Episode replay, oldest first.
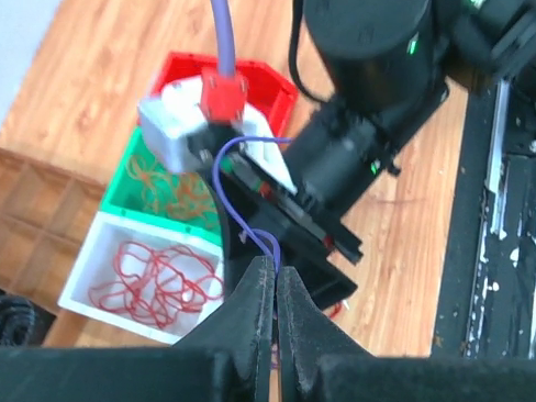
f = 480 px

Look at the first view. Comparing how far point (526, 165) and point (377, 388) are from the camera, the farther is point (526, 165).
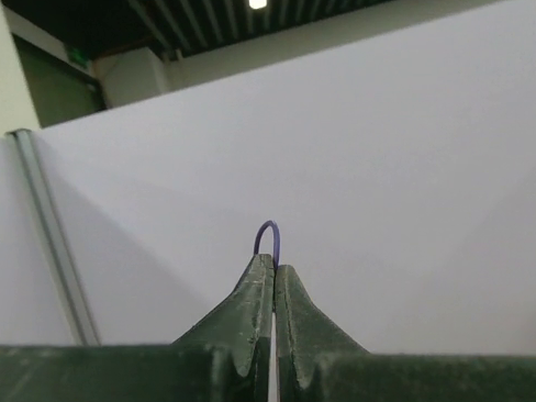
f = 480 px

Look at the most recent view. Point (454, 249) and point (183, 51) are 346 centimetres apart.
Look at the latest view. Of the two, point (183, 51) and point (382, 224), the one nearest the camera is point (382, 224).
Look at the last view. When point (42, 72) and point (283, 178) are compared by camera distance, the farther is point (42, 72).
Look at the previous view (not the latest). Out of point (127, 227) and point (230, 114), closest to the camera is point (230, 114).
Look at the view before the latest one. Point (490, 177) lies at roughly 58 centimetres from the camera.
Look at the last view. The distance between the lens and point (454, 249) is 75 centimetres.
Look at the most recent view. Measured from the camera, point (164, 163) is 73 centimetres away.
